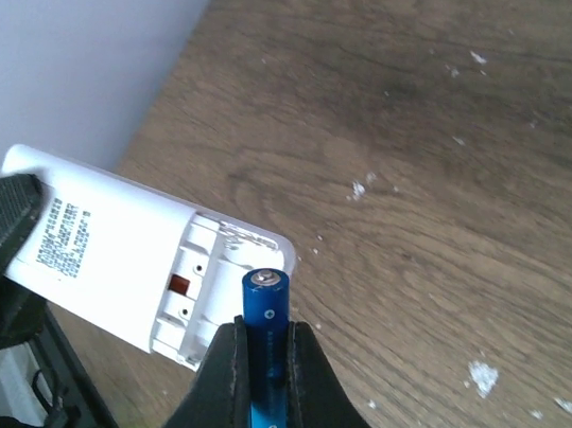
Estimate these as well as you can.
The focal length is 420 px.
1. how far between the blue battery near x=265, y=353 and the remote near x=133, y=260
I need it in centimeters.
The distance is about 7.7 cm.
2. Not the pixel distance, the real one: how far is the spot at x=286, y=164 from the spot at x=267, y=105 (centimeters)?
Approximately 7.9 cm.
3. When you look at this photo, can you tell me which of the two, the spot at x=37, y=96 or the remote near x=133, y=260, is positioned farther away from the camera that took it?
It would be the spot at x=37, y=96.
4. What distance is the blue battery near x=265, y=353 from the camera at (centimeters)?
About 8.8 cm.
